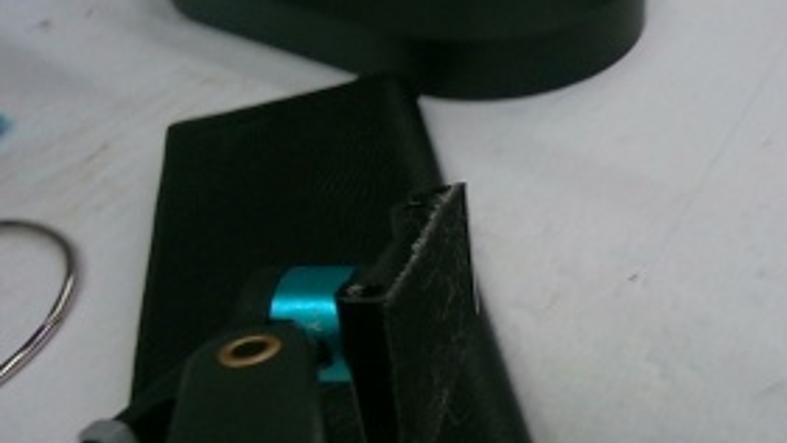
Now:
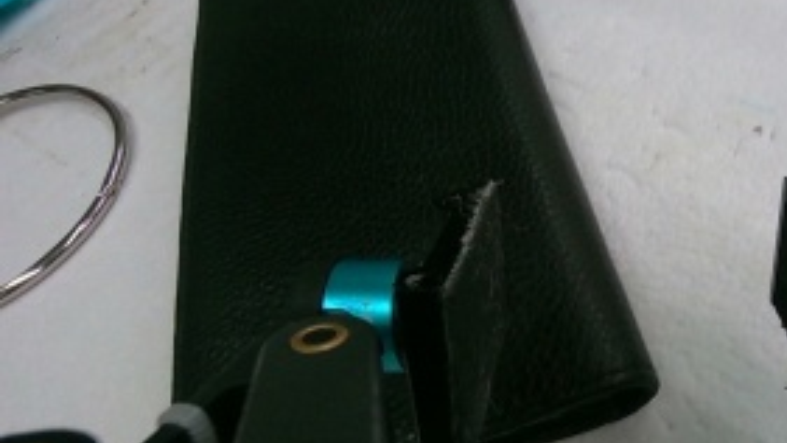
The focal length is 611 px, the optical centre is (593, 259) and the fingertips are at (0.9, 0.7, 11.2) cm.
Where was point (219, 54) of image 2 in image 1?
[181, 200]
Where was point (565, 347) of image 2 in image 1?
out of view
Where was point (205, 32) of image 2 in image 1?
[170, 181]
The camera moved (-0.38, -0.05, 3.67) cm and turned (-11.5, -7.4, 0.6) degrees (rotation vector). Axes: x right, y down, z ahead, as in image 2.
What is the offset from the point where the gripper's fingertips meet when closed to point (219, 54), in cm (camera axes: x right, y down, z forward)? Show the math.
Same point in image 1: (181, 200)
Lens distortion: small
Corrected for the turn = (181, 200) rotated by (11.5, 7.4, -0.6) degrees = (273, 85)
Shift in x = 273 - 219 = 54 px
Pixels from centre = 273 - 593 = -320 px
Depth = (focal length × move right - pixels from centre × move ahead) / shift = (611 × (-0.38) - (-320) × 3.67) / 54 = (-232.18 - (-1174.4)) / 54 = 942.22 / 54 = 17.4 cm
Right of the camera ≈ -10.8 cm
Down from the camera ≈ -5.9 cm
From the fingertips = (right, down, depth) - fingertips = (-10.8, -5.9, 17.4) - (0.9, 0.7, 11.2) = (-11.7, -6.6, 6.2) cm
Is that point where the fingertips would close? no
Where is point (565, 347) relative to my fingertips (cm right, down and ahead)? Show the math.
Same point in image 1: out of view, so can't triangulate
Estimated depth ≈ 11.5 cm
Right of the camera = (x - centre x) × depth / focal length = (565 - 593) × 11.5 / 611 = -0.5 cm
Down from the camera = (y - centre y) × depth / focal length = (347 - 259) × 11.5 / 611 = 1.7 cm
From the fingertips = (right, down, depth) - fingertips = (-0.5, 1.7, 11.5) - (0.9, 0.7, 11.2) = (-1.4, 1.0, 0.3) cm
Is that point where the fingertips would close? maybe
